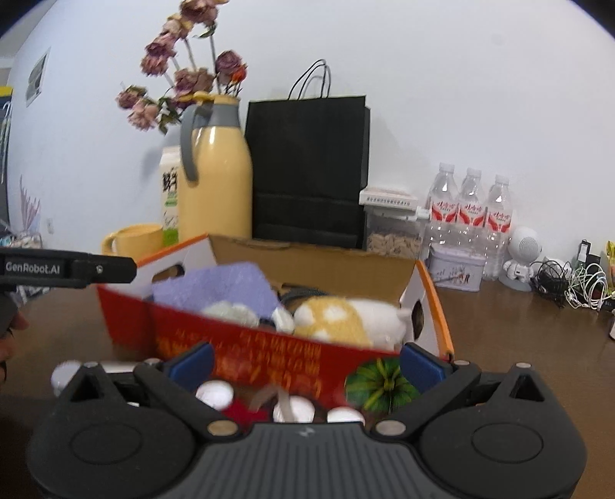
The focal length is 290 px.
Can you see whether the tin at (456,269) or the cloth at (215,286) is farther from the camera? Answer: the tin
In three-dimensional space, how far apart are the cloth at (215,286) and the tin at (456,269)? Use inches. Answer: 15.6 inches
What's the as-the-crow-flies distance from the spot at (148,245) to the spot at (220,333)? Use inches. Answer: 12.8 inches
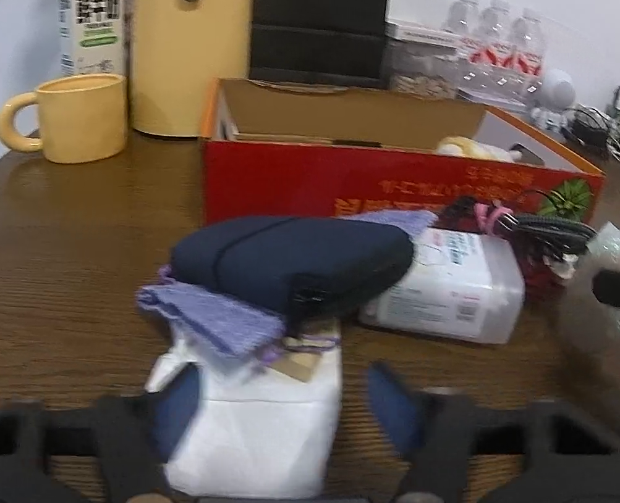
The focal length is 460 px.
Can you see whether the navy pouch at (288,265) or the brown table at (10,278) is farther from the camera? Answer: the brown table
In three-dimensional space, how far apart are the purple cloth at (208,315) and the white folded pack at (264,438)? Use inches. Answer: 2.2 inches
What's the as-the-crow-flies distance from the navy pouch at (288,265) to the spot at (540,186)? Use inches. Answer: 9.7 inches
